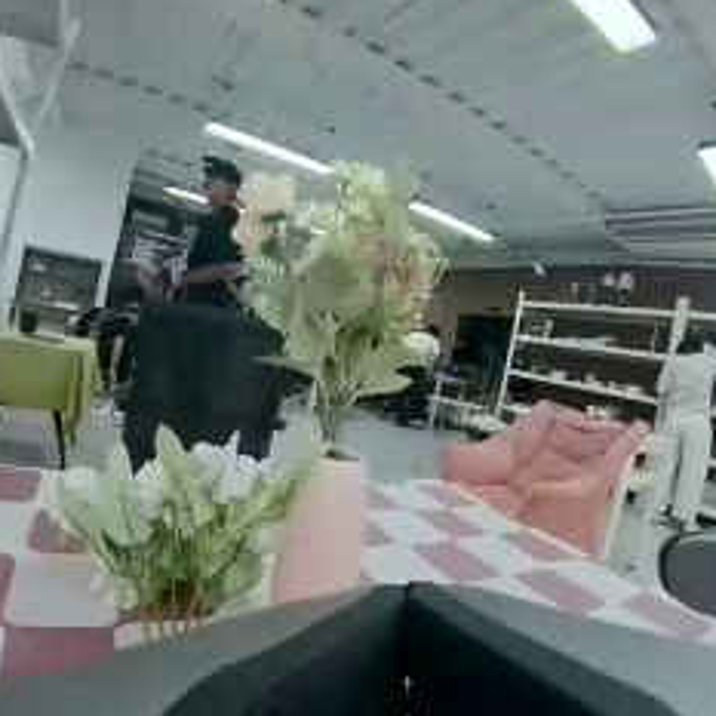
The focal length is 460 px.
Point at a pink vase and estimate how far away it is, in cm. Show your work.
Pixel: (321, 527)
Opposite edges: (278, 525), (364, 530)
Size in the image = √((364 - 278)² + (530 - 525)²) = 86 px
Physical size ≈ 5.5 cm
Depth = focal length · physical size / size in the image = 460 · 5.5 / 86 = 29.4 cm
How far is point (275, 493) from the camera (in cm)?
28.4
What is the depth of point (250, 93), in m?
3.50
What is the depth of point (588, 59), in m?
2.35
